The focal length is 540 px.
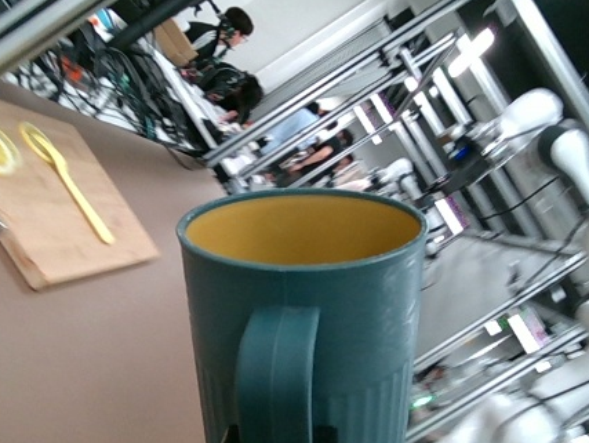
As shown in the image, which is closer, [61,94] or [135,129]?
[61,94]

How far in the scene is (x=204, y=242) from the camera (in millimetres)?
175

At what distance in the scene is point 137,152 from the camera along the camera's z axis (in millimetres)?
1133

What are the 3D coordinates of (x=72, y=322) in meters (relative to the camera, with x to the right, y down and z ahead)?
(-0.221, 0.101, 0.533)

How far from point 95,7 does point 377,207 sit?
54.8cm

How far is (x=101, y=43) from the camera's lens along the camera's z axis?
1178 millimetres

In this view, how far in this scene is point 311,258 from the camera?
0.658 feet

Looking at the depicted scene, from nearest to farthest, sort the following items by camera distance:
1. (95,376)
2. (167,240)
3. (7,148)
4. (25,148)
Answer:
(95,376)
(7,148)
(25,148)
(167,240)

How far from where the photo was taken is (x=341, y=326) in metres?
0.137

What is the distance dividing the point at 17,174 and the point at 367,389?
54.5cm

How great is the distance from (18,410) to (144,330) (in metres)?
0.269

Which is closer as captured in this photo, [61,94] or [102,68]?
[61,94]

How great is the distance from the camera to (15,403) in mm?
398

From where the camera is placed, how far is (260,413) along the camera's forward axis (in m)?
0.122

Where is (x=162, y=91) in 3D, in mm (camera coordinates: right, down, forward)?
(-365, -356, 1514)

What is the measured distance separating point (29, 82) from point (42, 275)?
418mm

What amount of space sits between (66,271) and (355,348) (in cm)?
48.0

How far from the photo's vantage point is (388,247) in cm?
18.4

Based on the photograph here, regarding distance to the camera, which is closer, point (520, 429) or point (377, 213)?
point (377, 213)

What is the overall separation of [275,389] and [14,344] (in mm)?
393

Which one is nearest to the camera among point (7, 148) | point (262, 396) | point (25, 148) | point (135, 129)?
point (262, 396)

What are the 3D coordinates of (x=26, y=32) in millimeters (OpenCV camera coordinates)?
(-293, -206, 607)

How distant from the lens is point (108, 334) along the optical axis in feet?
1.895
